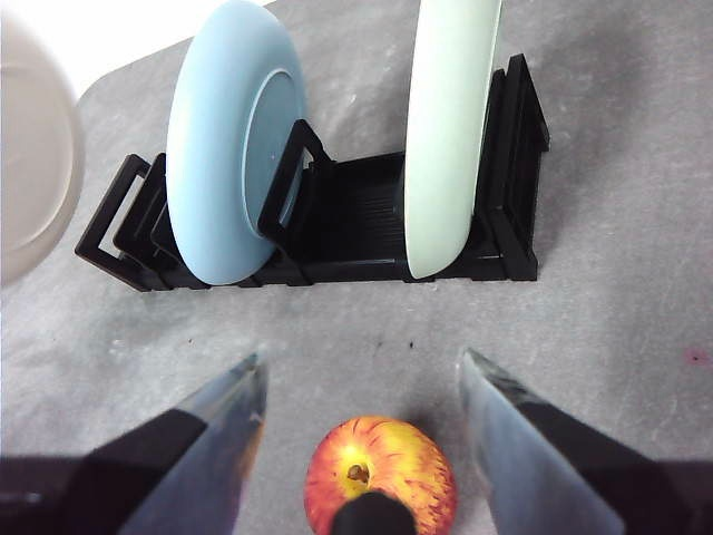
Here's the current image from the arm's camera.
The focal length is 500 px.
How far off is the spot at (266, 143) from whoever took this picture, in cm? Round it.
roughly 35 cm

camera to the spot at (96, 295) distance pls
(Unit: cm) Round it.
roughly 56 cm

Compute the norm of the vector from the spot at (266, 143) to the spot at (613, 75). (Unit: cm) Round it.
roughly 26 cm

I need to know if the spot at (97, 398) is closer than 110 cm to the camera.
yep

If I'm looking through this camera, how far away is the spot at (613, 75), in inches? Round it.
roughly 15 in

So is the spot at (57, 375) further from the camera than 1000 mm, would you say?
nope

